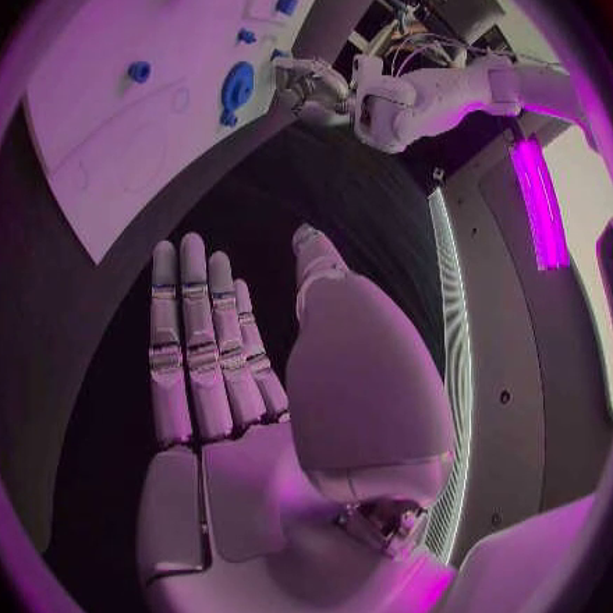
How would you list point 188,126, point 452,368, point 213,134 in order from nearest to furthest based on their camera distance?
point 188,126
point 213,134
point 452,368

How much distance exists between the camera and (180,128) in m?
0.15

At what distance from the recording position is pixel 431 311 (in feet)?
4.61

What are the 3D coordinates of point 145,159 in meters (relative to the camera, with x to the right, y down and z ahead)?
(-0.166, -0.125, 0.129)

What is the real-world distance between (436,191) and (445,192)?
0.18 m

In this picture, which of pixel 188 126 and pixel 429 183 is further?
pixel 429 183

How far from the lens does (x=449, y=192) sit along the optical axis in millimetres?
2289

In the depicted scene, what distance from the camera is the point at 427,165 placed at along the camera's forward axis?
2478 mm

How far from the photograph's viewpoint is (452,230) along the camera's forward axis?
76.18 inches

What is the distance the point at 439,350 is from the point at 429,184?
8.351ft

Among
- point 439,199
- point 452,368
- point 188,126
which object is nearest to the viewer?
point 188,126

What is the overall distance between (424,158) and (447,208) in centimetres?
88.4

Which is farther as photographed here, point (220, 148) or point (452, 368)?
point (452, 368)

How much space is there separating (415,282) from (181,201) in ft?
5.16

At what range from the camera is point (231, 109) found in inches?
7.83

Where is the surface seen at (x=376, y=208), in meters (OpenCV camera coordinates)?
(0.557, -0.619, 1.357)

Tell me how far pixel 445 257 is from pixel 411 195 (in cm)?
73.3

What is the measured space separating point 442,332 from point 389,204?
1.03 m

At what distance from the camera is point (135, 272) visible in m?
0.22

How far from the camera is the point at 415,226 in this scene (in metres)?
1.74

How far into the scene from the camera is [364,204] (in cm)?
126.4

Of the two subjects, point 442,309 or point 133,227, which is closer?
point 133,227

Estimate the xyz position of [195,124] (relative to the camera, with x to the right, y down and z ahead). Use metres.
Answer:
(-0.138, -0.187, 0.171)
